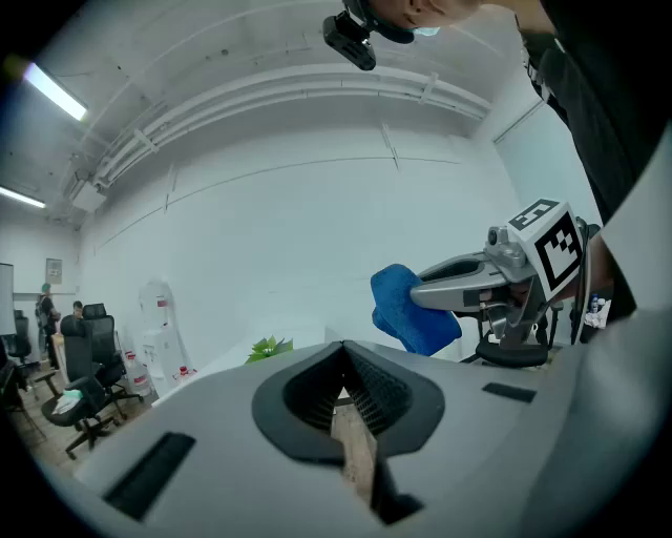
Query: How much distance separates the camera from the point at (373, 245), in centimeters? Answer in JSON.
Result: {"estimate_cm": 119.4}
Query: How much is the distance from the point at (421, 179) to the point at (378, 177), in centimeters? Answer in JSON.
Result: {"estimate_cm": 41.0}
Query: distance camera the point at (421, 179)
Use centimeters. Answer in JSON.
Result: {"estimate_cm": 121.9}
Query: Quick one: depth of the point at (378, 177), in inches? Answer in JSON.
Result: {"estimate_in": 47.5}
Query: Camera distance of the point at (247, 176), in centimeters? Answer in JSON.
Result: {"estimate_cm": 118.7}
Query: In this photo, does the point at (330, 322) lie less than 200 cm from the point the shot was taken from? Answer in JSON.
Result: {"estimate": true}
